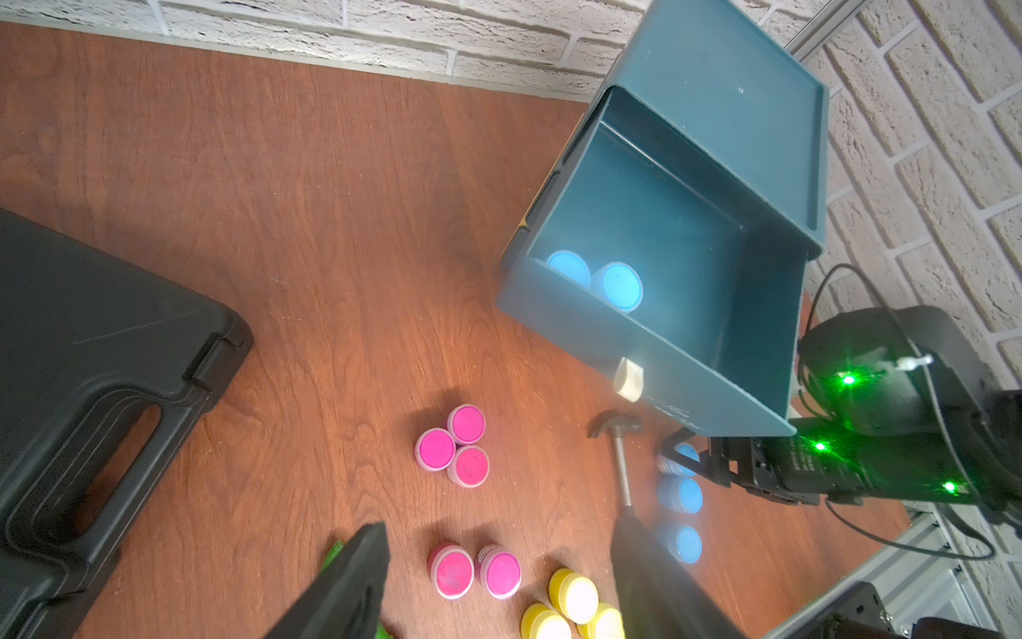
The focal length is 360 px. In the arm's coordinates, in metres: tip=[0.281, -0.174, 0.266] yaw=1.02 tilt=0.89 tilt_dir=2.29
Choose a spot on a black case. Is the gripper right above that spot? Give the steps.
Black case: at (115, 342)
Spot straight below the gripper: (406, 495)
Offset right in the picture ≈ -0.199 m
Offset up in the picture ≈ 0.091 m
Picture right, in the arm's axes = (cos(yaw), sin(yaw)) = (cos(1.02), sin(1.02)) = (0.523, 0.852)
Picture up, in the arm's axes = (-sin(yaw), cos(yaw)) = (-0.852, 0.523)
Move = offset right × picture right + offset up × picture up = -0.199 × (0.523, 0.852) + 0.091 × (-0.852, 0.523) = (-0.182, -0.122) m
Target = tip + move = (0.281, -0.174) + (-0.182, -0.122) = (0.099, -0.296) m
Length of the move = √((-0.182)² + (-0.122)²) = 0.219 m
Lined up (within 0.02 m)? 0.219 ≥ 0.02, so no
